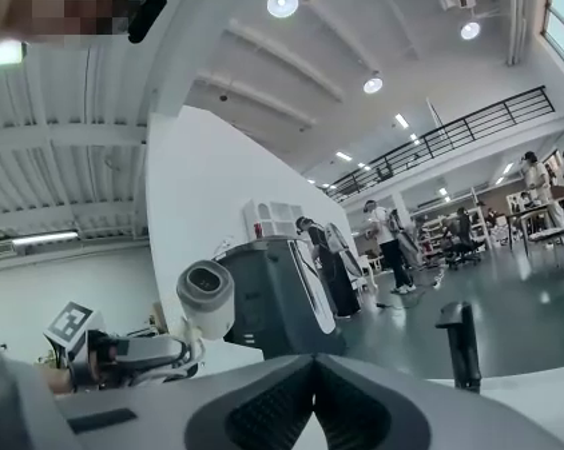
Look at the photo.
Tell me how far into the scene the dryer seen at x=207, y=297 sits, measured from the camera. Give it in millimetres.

Around 229 millimetres.

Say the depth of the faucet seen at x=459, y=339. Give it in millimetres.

Around 176 millimetres.

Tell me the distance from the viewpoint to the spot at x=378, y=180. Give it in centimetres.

Around 618.3 centimetres.

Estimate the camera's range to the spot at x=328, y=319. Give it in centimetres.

Around 140.3 centimetres.

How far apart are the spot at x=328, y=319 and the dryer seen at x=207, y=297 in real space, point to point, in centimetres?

Around 140.7 centimetres.

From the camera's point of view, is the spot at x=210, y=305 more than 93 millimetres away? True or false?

True.

